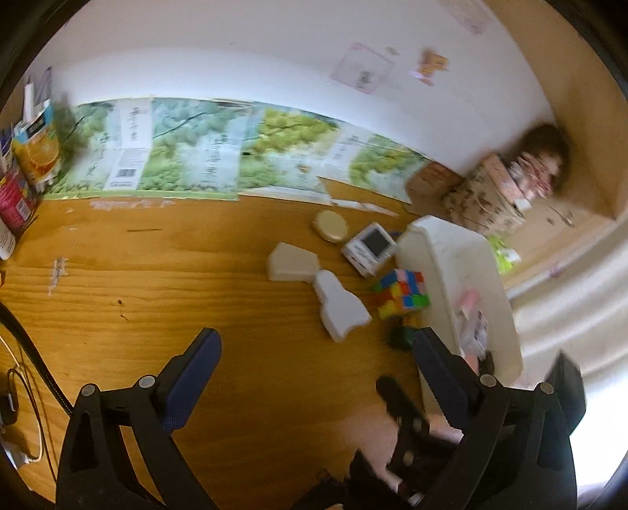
**Question:** distance from camera to the surface at 503,233?
A. 28.5 cm
B. 50.1 cm
C. 16.2 cm
**Answer:** B

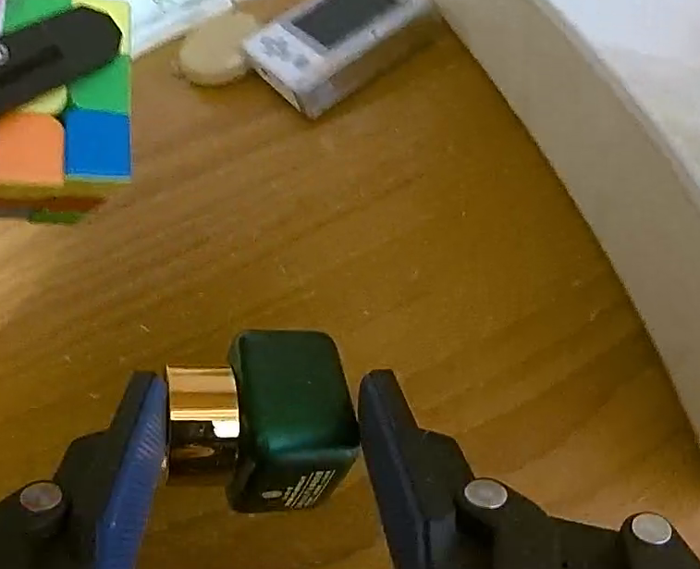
**Question:** distance from camera to the surface at 696,439?
A. 10.1 cm
B. 28.9 cm
C. 5.9 cm
D. 17.1 cm
**Answer:** D

